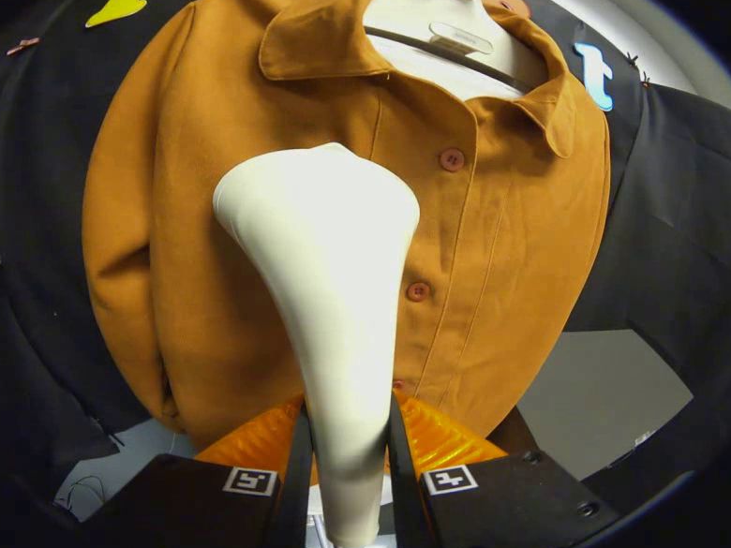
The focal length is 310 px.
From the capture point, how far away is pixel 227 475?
0.202 feet

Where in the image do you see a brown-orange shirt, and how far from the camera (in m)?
(195,225), 0.152 m

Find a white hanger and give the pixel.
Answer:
(444,20)

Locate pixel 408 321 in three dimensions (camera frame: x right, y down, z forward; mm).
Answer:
(29, 38, 207)

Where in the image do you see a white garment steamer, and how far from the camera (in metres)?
(327, 290), 0.110 metres

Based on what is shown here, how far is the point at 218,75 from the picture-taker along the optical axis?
4.88 inches

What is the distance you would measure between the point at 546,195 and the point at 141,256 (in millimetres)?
287

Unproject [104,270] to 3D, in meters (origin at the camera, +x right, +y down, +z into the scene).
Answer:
(-0.164, -0.001, 0.142)

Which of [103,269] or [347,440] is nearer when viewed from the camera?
[347,440]

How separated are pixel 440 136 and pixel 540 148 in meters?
0.084

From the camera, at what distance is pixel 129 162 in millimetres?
132

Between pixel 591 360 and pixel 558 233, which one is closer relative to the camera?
pixel 558 233

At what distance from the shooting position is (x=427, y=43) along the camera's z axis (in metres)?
0.148

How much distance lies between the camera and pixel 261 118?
0.142m

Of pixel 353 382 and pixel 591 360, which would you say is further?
pixel 591 360

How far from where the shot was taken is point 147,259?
0.535ft

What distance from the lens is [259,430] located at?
0.100m

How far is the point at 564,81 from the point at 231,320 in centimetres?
30.5

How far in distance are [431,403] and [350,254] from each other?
0.203 meters

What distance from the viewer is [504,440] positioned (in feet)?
0.916
